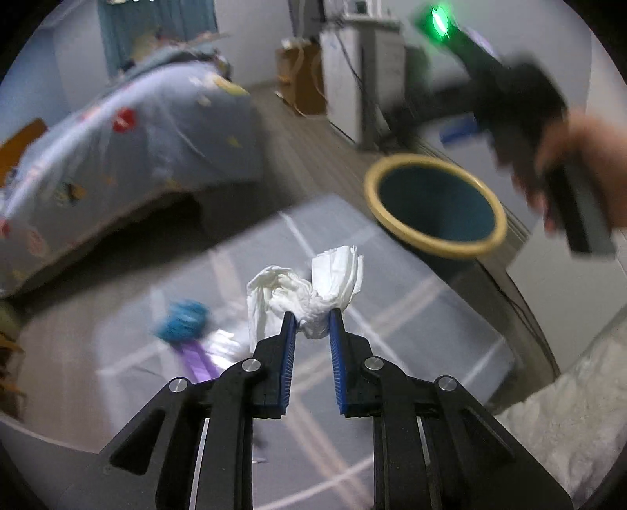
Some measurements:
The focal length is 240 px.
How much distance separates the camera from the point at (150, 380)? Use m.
0.239 metres, roughly.
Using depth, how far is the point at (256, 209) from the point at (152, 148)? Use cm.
Approximately 40.7 centimetres.
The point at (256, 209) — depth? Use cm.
Roughly 79.4 centimetres from the viewpoint.
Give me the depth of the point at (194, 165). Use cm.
53.2 centimetres, roughly.
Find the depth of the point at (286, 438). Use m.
About 0.200 metres from the camera.
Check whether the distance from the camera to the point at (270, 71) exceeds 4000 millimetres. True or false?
false
